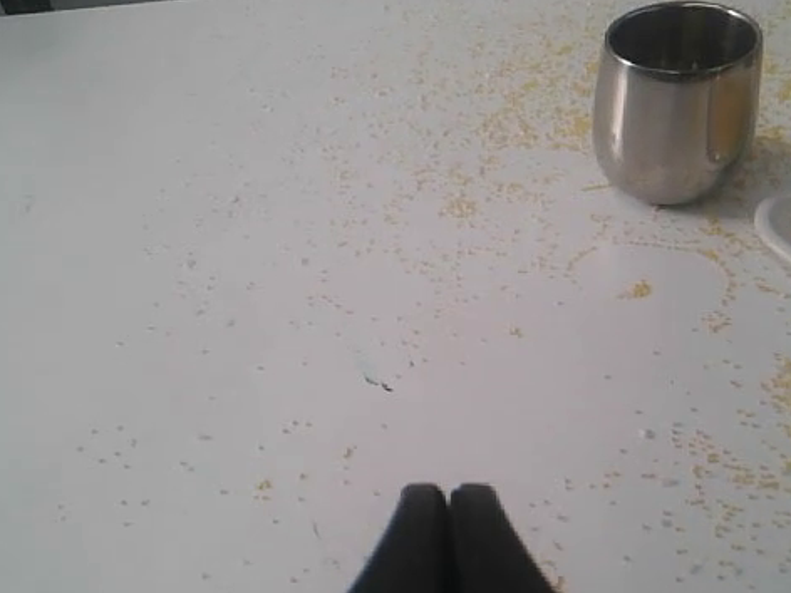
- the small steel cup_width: 7 centimeters
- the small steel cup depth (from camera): 35 centimeters
